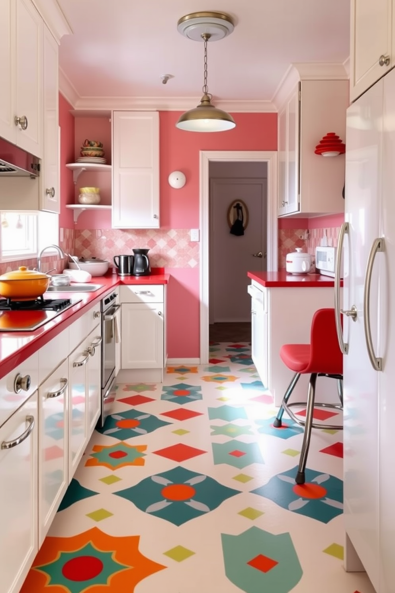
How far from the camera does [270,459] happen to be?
292cm

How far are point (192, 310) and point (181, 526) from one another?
3112 millimetres

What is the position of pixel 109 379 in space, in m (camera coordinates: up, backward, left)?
(-0.55, -3.62, 0.59)

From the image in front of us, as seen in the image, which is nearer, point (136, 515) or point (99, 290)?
point (136, 515)

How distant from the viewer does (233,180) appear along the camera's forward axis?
24.7ft

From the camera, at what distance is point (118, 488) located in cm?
258

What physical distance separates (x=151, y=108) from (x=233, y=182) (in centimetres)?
274

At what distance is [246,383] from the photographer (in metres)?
4.53

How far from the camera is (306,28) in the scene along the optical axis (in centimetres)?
338

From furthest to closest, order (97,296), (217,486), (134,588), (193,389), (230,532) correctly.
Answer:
(193,389) > (97,296) > (217,486) > (230,532) > (134,588)

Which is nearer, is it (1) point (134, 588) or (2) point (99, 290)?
(1) point (134, 588)

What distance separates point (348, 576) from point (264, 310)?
2199mm

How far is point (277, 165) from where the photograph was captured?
510 centimetres

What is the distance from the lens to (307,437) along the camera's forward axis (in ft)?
8.82

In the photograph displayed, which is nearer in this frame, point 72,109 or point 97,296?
point 97,296

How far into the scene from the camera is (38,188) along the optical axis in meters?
2.74

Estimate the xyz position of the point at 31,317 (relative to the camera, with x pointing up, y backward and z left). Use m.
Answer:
(-0.08, -2.19, 0.67)

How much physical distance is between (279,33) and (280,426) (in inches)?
98.2

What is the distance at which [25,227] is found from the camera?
394 cm

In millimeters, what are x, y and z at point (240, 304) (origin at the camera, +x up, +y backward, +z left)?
(-116, -7664, -611)

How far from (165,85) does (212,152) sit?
0.80m

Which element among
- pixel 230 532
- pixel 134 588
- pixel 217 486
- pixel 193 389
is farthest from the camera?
pixel 193 389

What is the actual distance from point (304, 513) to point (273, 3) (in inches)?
105
